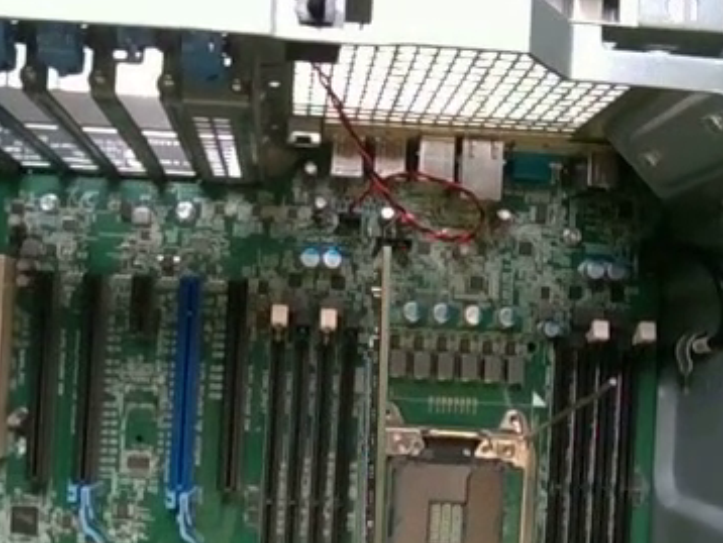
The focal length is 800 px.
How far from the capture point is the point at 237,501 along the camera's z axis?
33.6 centimetres

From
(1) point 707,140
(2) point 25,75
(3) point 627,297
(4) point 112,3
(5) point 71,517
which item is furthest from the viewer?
(3) point 627,297

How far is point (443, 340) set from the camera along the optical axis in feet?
1.154

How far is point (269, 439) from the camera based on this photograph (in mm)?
339

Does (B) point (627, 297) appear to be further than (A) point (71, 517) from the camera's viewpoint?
Yes

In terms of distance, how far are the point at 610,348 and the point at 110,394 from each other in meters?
0.220

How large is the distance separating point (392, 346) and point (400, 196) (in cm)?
6.6

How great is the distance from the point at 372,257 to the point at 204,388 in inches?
3.67

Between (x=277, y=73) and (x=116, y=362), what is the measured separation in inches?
5.73

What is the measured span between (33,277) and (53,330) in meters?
0.024

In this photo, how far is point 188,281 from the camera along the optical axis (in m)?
0.338

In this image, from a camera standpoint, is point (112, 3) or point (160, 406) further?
point (160, 406)

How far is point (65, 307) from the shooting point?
337 millimetres

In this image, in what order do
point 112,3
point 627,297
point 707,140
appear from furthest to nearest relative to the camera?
point 627,297, point 707,140, point 112,3

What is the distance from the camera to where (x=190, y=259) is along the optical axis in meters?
0.346

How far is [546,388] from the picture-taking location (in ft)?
1.164

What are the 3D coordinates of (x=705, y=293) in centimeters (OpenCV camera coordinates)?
(13.8, 1.0, 33.0)

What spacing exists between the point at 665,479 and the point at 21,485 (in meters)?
0.282

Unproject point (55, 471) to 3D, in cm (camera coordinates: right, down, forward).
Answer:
(-13.2, 8.6, 32.9)

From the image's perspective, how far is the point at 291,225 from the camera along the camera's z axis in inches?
13.87

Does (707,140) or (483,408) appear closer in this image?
(707,140)

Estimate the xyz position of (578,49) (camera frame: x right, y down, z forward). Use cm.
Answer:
(5.9, -6.0, 22.7)

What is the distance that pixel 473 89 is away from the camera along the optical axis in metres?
0.284
